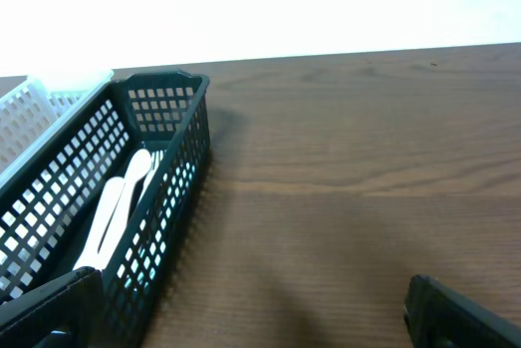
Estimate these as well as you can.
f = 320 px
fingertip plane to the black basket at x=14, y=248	13.2 cm
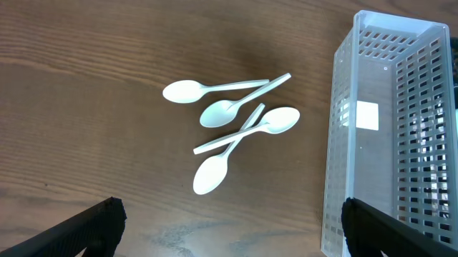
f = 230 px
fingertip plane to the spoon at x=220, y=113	25.7 cm
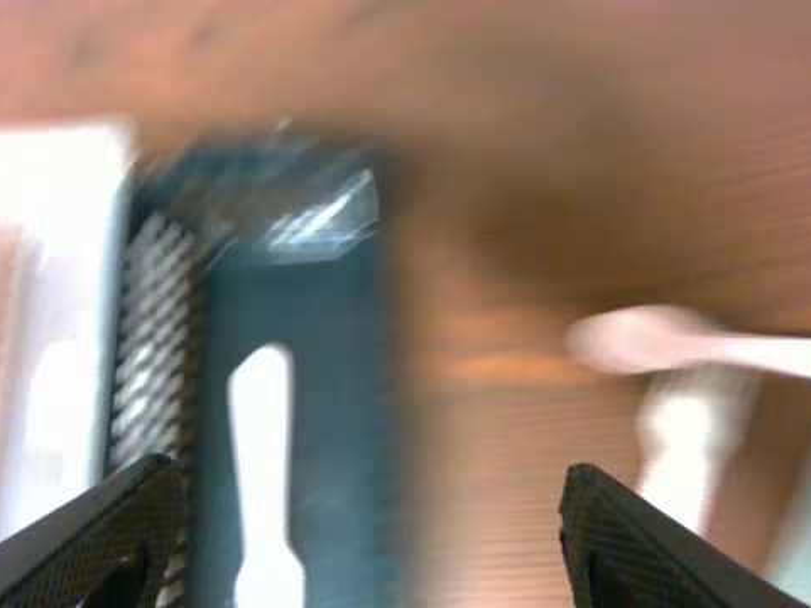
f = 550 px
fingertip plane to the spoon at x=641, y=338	19.3 cm
